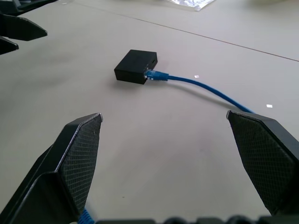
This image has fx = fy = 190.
Quick one: depth of the plug at column 156, row 75 in centimetres? Return JSON.
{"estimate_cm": 23.7}
The surface at column 252, row 142 — depth in centimetres? Return JSON.
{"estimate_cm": 7.9}
What is the distance between the camera and the surface at column 251, row 163 in centimetres? Return JSON.
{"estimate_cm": 7.9}
Which would the camera see as farther away: the surface at column 164, row 140 or the surface at column 259, row 179? Return JSON.
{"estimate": "surface at column 164, row 140"}
How far away does the surface at column 211, row 87 sit from the point where this was shot in centimetres? Return JSON.
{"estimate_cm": 21.2}
the camera and the surface at column 287, row 62 less than 50 centimeters apart? Return JSON.
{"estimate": true}
Estimate how far from the lens the surface at column 87, row 182 is. [centimetres] Return JSON.
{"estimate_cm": 7.5}
